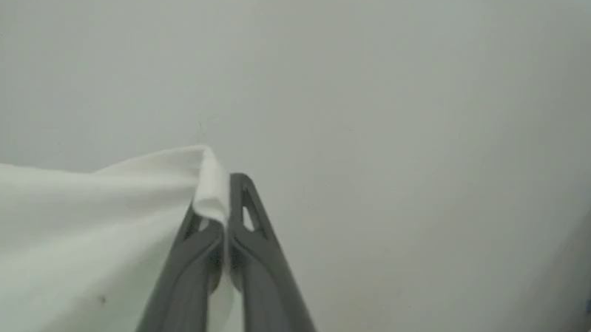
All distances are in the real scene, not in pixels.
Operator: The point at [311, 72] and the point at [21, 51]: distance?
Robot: About 31.9 cm, straight-line.
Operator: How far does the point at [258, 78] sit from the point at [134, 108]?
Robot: Around 14.4 cm.
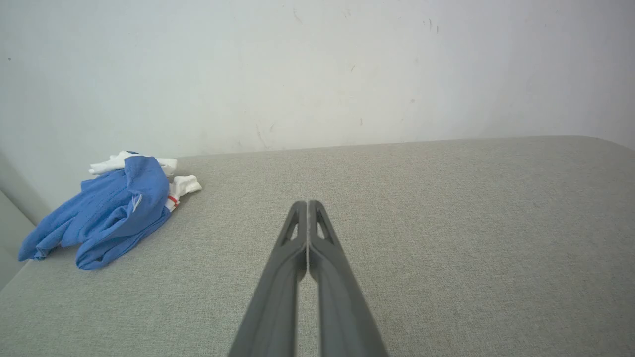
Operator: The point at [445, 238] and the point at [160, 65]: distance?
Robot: About 64.8 cm, straight-line.
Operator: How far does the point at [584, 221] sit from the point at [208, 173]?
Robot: Around 54.5 cm.
